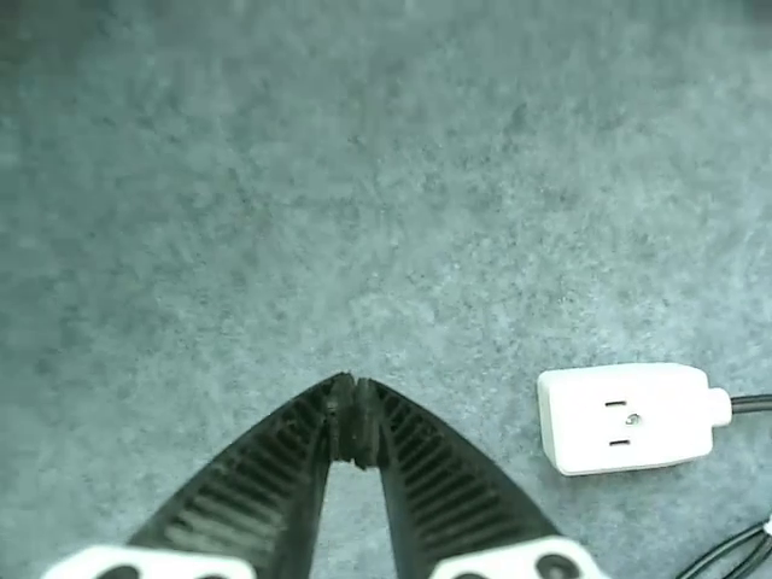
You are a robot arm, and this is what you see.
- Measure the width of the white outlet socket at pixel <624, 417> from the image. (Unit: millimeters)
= 32
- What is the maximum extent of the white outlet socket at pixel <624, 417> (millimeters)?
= 60
